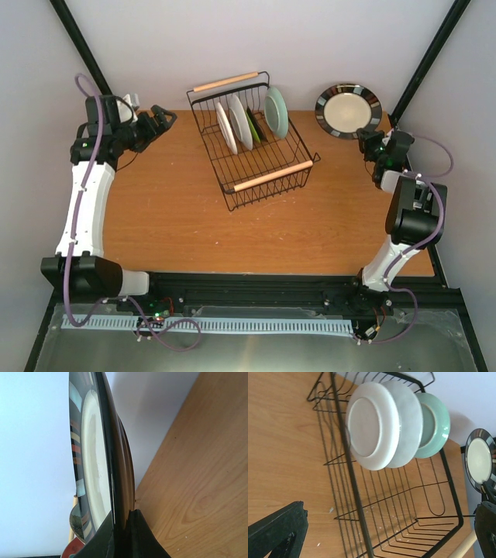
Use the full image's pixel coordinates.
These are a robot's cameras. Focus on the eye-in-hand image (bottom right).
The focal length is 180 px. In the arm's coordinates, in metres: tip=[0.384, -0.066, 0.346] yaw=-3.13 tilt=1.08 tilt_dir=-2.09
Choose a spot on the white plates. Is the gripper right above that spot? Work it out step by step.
White plates: pixel (368, 430)
Spot straight below the gripper: (262, 523)
Error right in the image ≈ 0.131 m
Error up in the image ≈ 0.188 m
Image right, in the arm's axes = (cos(yaw), sin(yaw)) = (cos(-3.13), sin(-3.13)) = (-1.000, -0.012)
Image up, in the arm's axes = (-sin(yaw), cos(yaw)) = (0.012, -1.000)
Move = error right × image right + error up × image up = 0.131 × (-1.000, -0.012) + 0.188 × (0.012, -1.000) = (-0.129, -0.190) m
Goal = tip + move = (0.384, -0.066) + (-0.129, -0.190) = (0.255, -0.256) m
Length of the move = √((-0.129)² + (-0.190)²) = 0.230 m
Lined up (within 0.02 m)? 0.230 ≥ 0.02, so no
